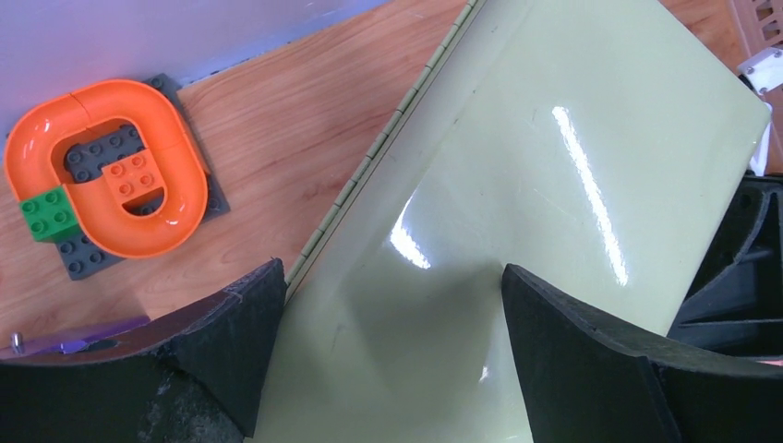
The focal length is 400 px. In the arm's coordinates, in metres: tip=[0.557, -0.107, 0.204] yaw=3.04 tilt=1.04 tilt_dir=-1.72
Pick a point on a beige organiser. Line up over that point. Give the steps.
Beige organiser: at (559, 156)
Where the gripper would land: (394, 271)
Gap right in the image ≈ 0.067 m
Gap up in the image ≈ 0.049 m
Image right, in the arm's axes = (cos(yaw), sin(yaw)) = (cos(3.04), sin(3.04)) = (-0.995, 0.101)
Image up, in the arm's axes = (-sin(yaw), cos(yaw)) = (-0.101, -0.995)
Move = gap right × image right + gap up × image up = 0.067 × (-0.995, 0.101) + 0.049 × (-0.101, -0.995) = (-0.072, -0.042) m
Goal = tip + move = (0.557, -0.107) + (-0.072, -0.042) = (0.485, -0.149) m
Distance to move = √((-0.072)² + (-0.042)²) = 0.083 m
Lined up before the move (within 0.02 m)? 0.083 ≥ 0.02, so no
